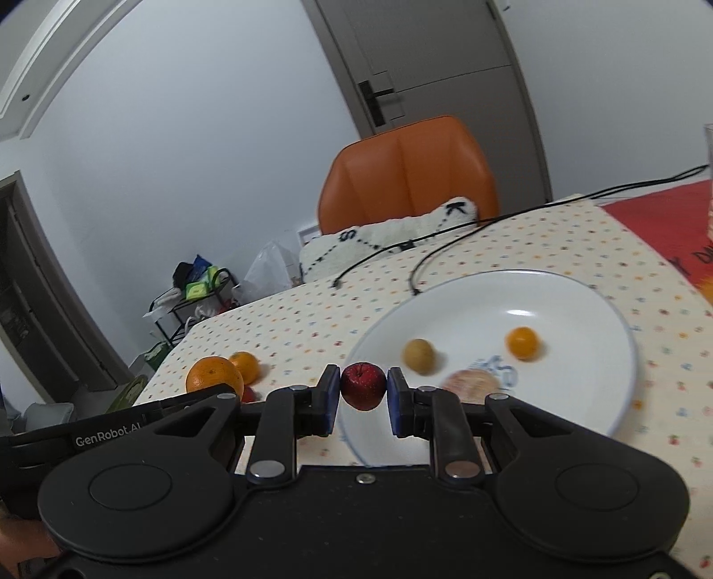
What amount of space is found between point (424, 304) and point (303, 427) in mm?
210

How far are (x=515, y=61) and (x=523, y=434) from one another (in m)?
1.75

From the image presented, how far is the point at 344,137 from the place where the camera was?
1.49 meters

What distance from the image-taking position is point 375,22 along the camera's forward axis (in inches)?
45.94

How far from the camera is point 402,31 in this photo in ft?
3.90

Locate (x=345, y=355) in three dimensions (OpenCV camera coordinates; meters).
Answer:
(-0.021, 0.060, 0.326)

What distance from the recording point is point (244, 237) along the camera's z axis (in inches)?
69.85

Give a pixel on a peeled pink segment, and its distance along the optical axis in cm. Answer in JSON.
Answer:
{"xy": [471, 385], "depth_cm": 20.6}

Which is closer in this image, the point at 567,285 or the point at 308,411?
the point at 308,411

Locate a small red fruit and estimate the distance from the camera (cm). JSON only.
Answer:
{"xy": [363, 385], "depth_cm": 12.4}

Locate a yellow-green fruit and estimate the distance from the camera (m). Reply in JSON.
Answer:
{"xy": [419, 355], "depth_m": 0.247}

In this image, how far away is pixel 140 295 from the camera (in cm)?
202.3

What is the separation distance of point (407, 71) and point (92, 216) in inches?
88.19

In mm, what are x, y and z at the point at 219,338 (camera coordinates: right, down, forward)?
(-225, 68, 474)

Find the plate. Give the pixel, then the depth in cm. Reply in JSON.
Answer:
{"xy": [575, 293], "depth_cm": 21.7}

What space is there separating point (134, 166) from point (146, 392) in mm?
1832

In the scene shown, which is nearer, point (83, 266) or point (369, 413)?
point (369, 413)

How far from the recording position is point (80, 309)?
1894 mm

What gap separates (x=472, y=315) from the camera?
0.28 meters

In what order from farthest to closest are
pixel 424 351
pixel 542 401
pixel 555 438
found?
pixel 424 351 > pixel 542 401 > pixel 555 438

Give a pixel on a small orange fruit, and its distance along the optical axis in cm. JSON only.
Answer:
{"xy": [522, 343], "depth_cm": 21.8}

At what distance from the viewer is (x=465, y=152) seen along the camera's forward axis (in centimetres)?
66.2
